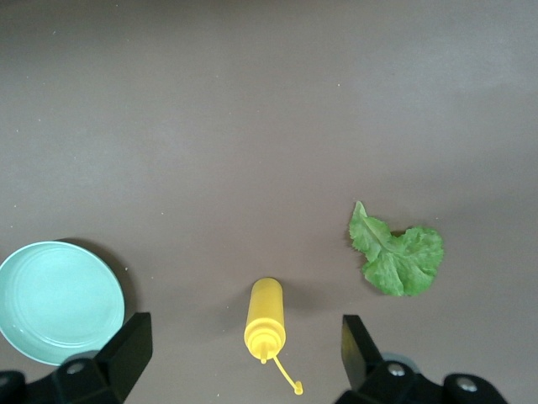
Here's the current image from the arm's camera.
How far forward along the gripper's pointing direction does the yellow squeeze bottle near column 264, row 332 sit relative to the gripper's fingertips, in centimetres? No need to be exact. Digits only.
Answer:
19
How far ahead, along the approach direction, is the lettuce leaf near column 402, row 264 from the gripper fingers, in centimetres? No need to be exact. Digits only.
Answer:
32
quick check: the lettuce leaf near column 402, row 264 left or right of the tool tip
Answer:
right
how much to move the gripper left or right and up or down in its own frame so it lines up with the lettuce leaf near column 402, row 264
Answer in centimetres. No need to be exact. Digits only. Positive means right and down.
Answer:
(21, 7)
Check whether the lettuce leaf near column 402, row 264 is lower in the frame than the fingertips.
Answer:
no
